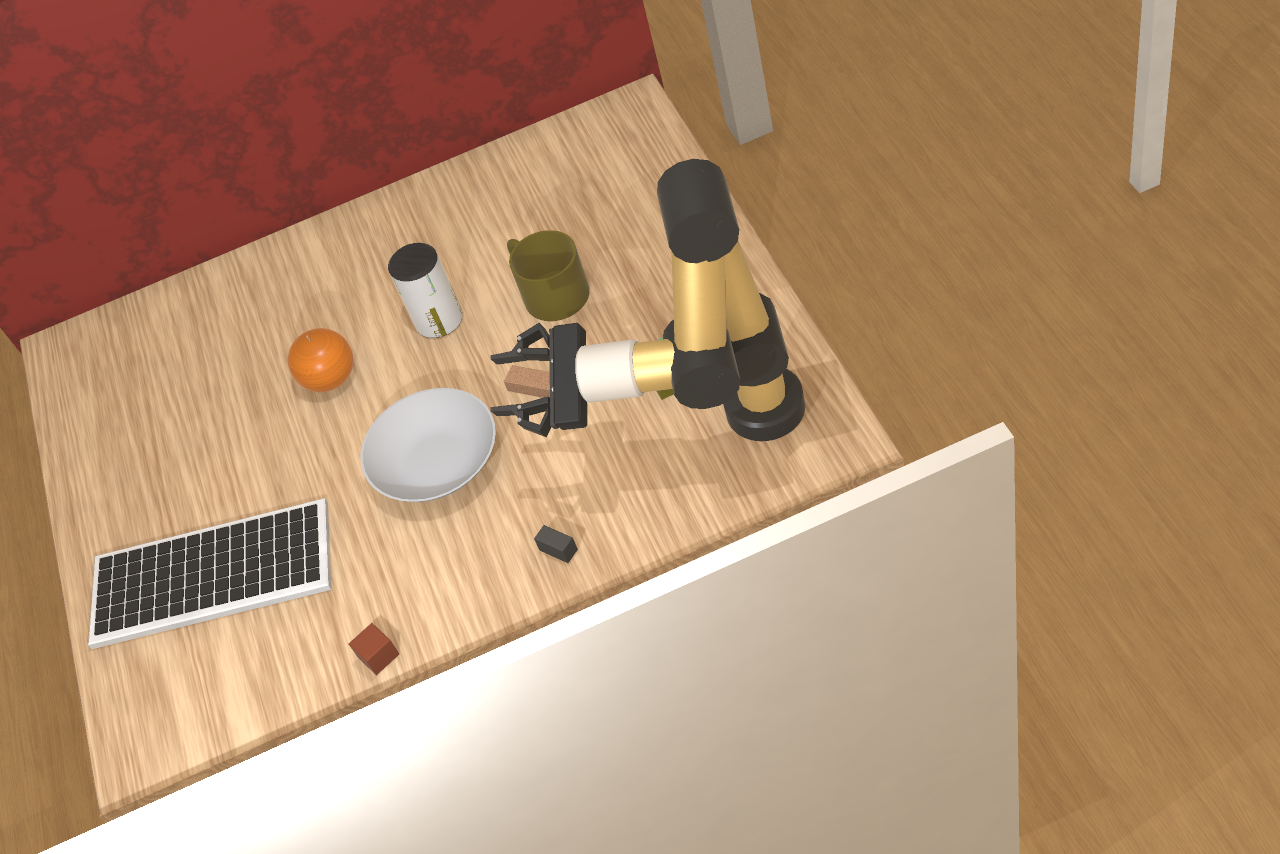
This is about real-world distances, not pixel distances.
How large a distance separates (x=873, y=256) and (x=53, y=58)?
1.771m

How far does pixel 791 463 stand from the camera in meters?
1.835

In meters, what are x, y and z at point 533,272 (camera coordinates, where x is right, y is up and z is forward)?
(-0.142, 0.206, 2.081)

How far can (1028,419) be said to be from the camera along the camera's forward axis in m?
2.907

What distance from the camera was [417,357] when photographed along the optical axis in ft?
6.744

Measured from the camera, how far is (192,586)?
188.0 centimetres

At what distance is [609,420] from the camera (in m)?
1.928

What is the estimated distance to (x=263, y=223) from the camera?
2240mm

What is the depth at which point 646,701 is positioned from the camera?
150.7cm

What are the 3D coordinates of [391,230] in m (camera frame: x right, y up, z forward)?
(-0.353, 0.279, 2.212)

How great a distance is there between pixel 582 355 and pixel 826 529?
0.430 m

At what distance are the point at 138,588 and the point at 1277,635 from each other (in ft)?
5.877

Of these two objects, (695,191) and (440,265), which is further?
(440,265)

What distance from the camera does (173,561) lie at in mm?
1909

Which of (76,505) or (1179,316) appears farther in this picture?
(1179,316)

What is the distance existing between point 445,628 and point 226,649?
0.882ft

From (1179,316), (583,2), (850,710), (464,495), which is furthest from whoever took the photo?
(1179,316)
